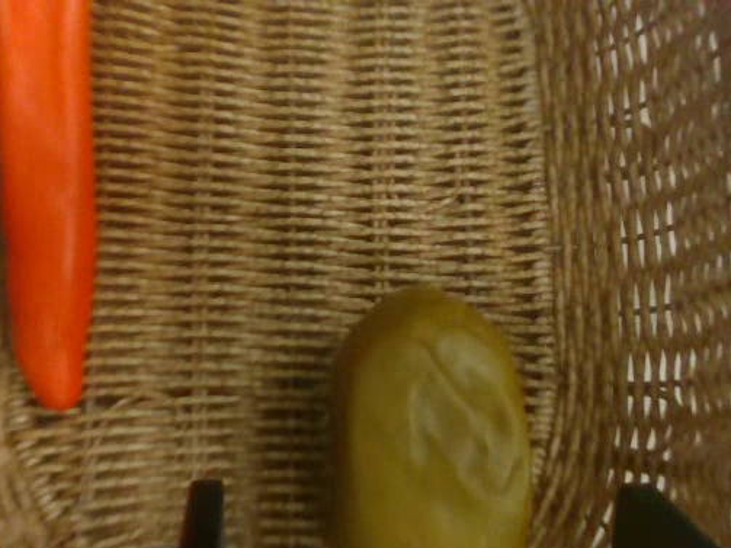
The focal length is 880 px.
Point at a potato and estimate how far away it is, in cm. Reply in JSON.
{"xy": [430, 457], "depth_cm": 22.4}
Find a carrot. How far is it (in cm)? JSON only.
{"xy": [48, 188], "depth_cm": 24.3}
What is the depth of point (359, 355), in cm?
23.9
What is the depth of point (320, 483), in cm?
26.1
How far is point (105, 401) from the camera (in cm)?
26.0
